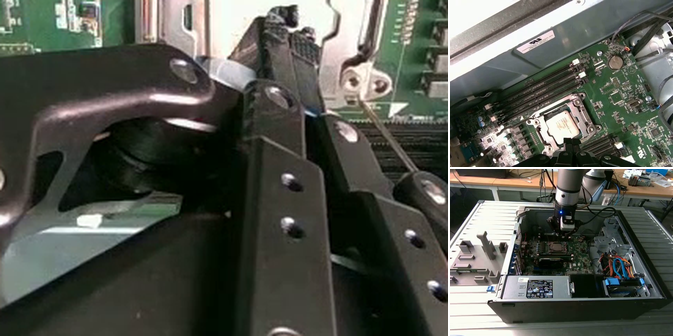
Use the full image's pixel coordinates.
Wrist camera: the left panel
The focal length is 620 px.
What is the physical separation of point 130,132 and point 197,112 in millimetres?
13

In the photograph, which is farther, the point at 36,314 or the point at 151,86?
the point at 151,86

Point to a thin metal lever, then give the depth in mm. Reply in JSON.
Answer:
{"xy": [384, 131], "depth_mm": 236}

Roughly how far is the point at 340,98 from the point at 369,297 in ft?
0.474

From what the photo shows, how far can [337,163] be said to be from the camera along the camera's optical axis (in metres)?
0.112

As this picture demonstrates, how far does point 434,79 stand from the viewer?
22.3 cm

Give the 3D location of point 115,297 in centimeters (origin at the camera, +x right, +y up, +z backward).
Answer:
(-1.2, -1.5, -7.4)

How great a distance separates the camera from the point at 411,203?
0.374ft

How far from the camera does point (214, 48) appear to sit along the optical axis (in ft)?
0.678

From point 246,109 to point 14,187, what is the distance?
0.054 meters

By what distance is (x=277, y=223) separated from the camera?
85 millimetres

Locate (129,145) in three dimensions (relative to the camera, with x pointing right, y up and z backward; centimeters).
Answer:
(-1.7, 0.4, -11.1)

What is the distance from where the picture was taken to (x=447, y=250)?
0.108m

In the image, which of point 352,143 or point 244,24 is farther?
point 244,24

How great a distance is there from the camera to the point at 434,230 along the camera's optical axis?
0.360 ft

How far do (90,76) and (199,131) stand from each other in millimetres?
24

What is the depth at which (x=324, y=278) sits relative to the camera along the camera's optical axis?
0.261 feet
